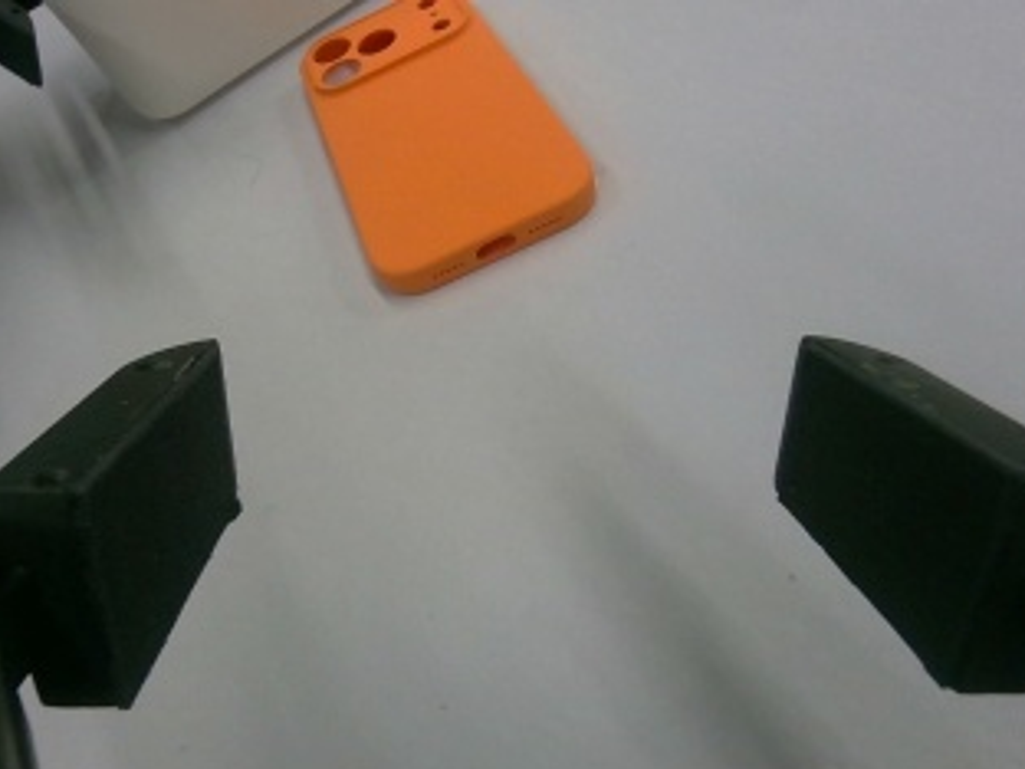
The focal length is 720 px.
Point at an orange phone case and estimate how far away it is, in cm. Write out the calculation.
Pixel: (448, 136)
Edge pixels: (336, 180), (537, 89)
Size in the image = √((537 - 336)² + (180 - 89)²) = 221 px
Real size ≈ 7.5 cm
Distance = focal length · real size / size in the image = 720 · 7.5 / 221 = 24.4 cm
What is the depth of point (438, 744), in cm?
15.1
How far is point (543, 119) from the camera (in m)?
0.23
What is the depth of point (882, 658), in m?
0.14
